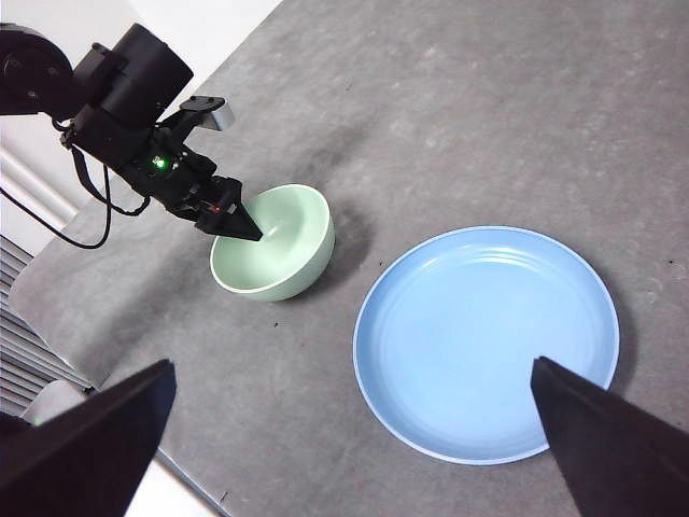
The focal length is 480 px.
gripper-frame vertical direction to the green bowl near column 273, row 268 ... down
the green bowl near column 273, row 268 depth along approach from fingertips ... 381 mm
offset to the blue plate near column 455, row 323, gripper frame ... right 85 mm, down 125 mm, forward 251 mm
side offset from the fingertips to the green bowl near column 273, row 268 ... left 86 mm
